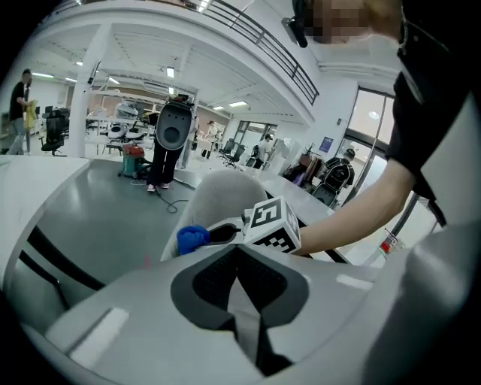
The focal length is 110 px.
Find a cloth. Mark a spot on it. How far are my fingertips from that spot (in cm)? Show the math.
Where the fingertips would meet: pixel (246, 245), depth ≈ 11.0 cm
Cloth: pixel (192, 239), depth ≈ 19.7 cm
Ahead = object depth − fingertip depth = 19.7 − 11.0 = 8.7 cm
Right of the fingertips ≈ -9.6 cm
Down from the fingertips ≈ 3.5 cm
Distance = √(ahead² + right² + down²) = √(8.7² + (-9.6)² + 3.5²) = 13.4 cm
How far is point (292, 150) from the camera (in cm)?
322.5
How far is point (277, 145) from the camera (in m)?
3.542
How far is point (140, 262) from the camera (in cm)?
57.0
